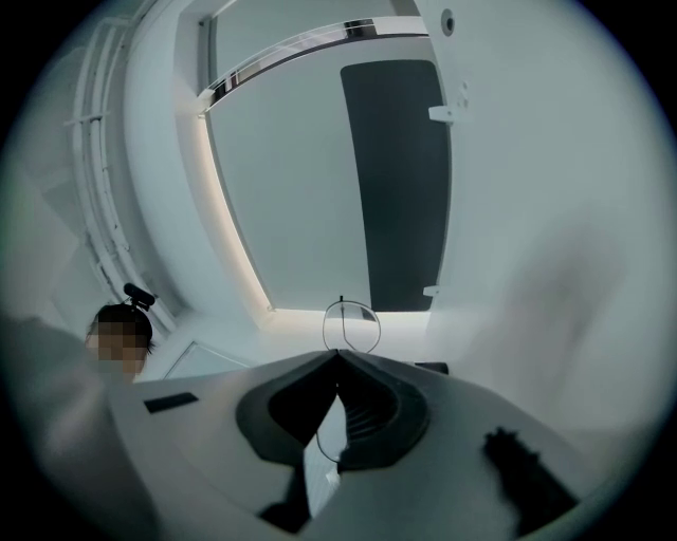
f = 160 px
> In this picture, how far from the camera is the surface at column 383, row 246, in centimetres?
49 centimeters
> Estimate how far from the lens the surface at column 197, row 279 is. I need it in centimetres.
90 centimeters
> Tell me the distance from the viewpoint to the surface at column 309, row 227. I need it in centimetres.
66 centimeters
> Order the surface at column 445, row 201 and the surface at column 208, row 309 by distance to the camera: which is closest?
the surface at column 445, row 201
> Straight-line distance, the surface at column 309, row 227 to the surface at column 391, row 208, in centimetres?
37 centimeters
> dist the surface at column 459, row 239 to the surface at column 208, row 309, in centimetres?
164 centimeters
